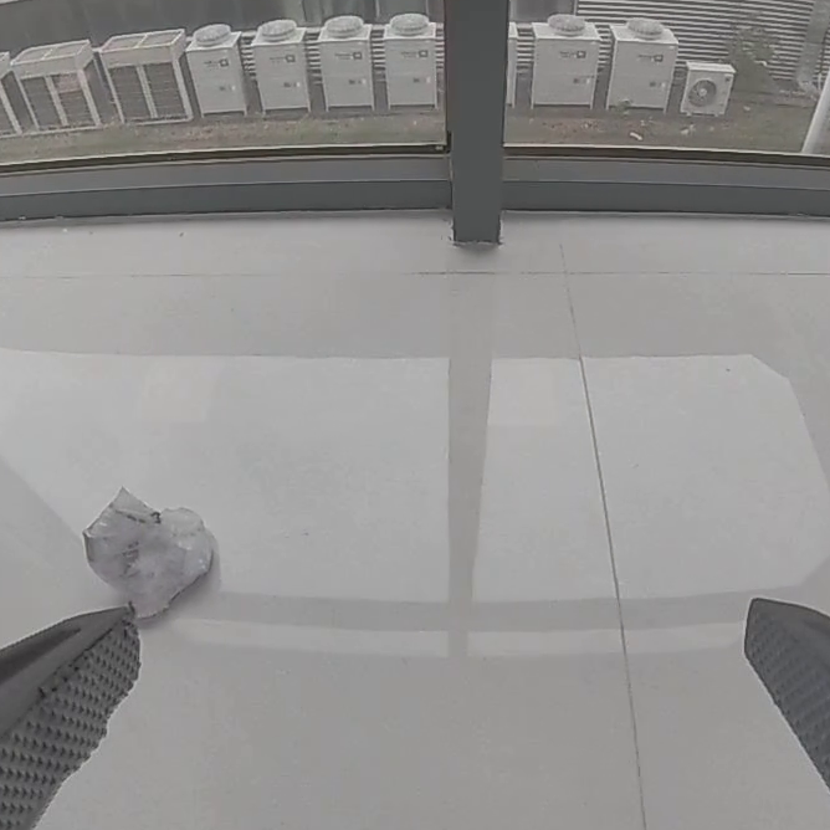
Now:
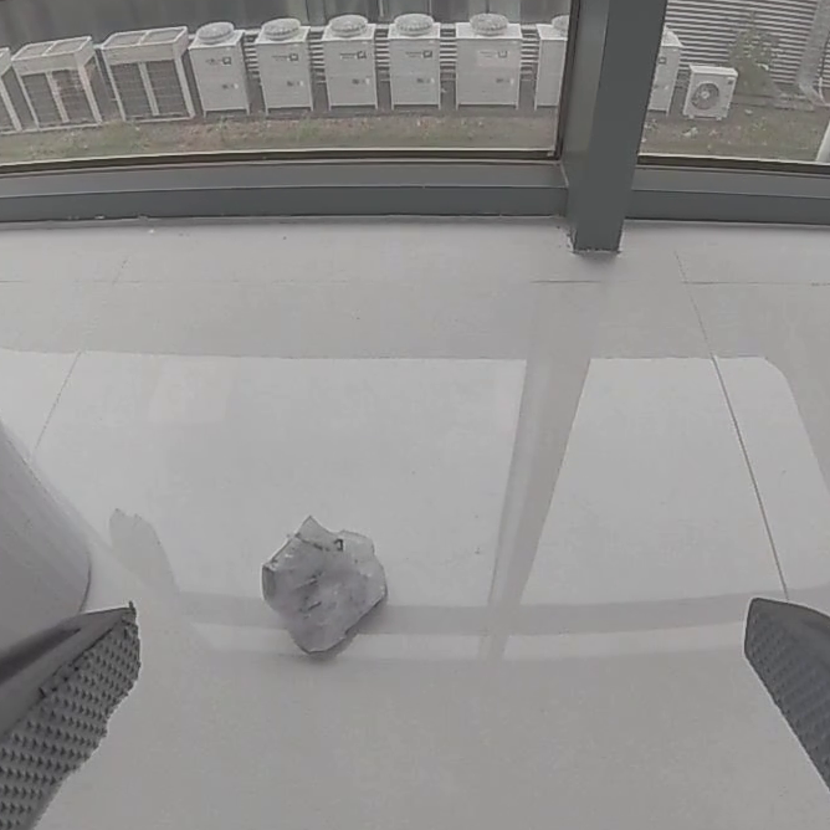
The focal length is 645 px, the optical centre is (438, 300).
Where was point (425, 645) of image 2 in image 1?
[246, 619]
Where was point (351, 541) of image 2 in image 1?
[181, 518]
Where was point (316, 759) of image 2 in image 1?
[135, 718]
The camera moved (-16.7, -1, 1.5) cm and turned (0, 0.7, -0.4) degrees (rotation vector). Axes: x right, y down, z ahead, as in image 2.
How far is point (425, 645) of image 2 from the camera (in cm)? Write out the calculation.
In image 1: (246, 619)
Lens distortion: too large to triangulate
Estimated depth ≈ 50.6 cm
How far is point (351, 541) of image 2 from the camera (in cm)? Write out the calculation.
In image 1: (181, 518)
Lens distortion: too large to triangulate
Estimated depth ≈ 52.2 cm
